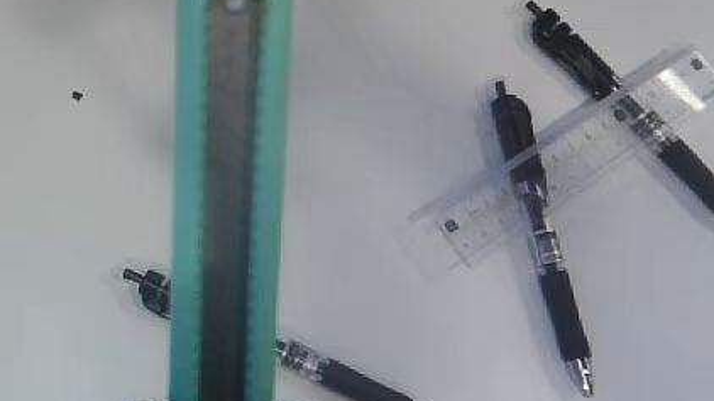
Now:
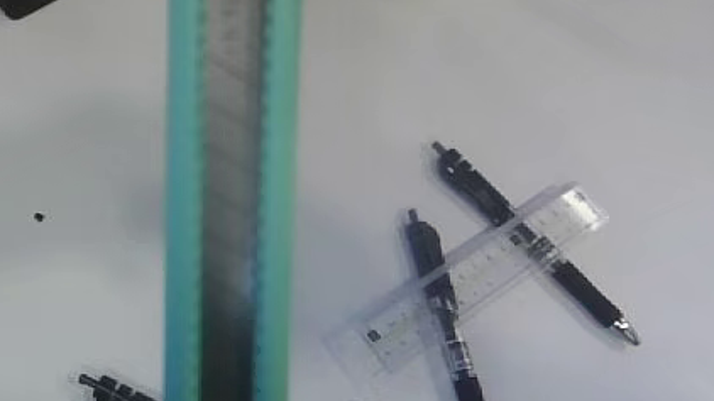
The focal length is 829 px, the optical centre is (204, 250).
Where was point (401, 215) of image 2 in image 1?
[487, 88]
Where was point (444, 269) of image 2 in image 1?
[534, 150]
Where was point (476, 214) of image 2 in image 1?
[574, 84]
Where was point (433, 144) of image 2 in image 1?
[528, 4]
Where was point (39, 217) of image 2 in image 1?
[77, 95]
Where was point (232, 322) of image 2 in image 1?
moved
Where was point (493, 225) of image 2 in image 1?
[593, 98]
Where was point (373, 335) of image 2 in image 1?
[450, 225]
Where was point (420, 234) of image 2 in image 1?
[508, 110]
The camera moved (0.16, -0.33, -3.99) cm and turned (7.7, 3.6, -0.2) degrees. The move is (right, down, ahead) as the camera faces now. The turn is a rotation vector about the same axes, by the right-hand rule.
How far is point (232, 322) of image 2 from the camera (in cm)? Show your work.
Same point in image 1: it moved, so can't triangulate
Estimated depth ≈ 9.9 cm
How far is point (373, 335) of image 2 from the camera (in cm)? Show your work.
Same point in image 1: (450, 225)
Lens distortion: small
With the camera's turn undone = (450, 225) rotated by (-7.7, -3.6, 0.2) degrees = (395, 337)
Parallax in x = 395 − 373 = 22 px
Pixels from centre = 395 − 204 = 191 px
Depth = (focal length × move right − pixels from centre × move ahead) ÷ parallax = (829 × 0.16 − 191 × (-3.99)) ÷ 22 = (132.64 − (-762.09)) ÷ 22 = 894.73 ÷ 22 = 40.7 cm
